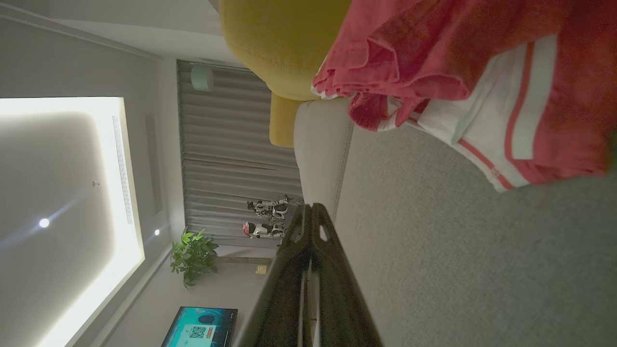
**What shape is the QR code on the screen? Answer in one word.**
Square

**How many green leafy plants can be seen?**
There is one green leafy plant.

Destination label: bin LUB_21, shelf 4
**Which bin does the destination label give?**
The label gives bin LUB_21.

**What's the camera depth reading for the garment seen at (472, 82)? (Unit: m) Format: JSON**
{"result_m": 0.11}

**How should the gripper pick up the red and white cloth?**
Pinch a raised fold gently and lift slowly so the cloth does not snag or drop.

